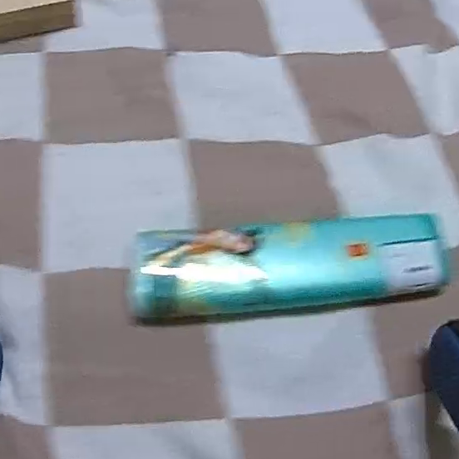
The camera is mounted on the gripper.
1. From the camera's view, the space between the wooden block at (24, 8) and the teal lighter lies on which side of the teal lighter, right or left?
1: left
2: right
1: left
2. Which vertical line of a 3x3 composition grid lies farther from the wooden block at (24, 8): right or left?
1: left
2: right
2: right
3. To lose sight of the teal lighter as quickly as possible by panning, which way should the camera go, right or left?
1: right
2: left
2: left
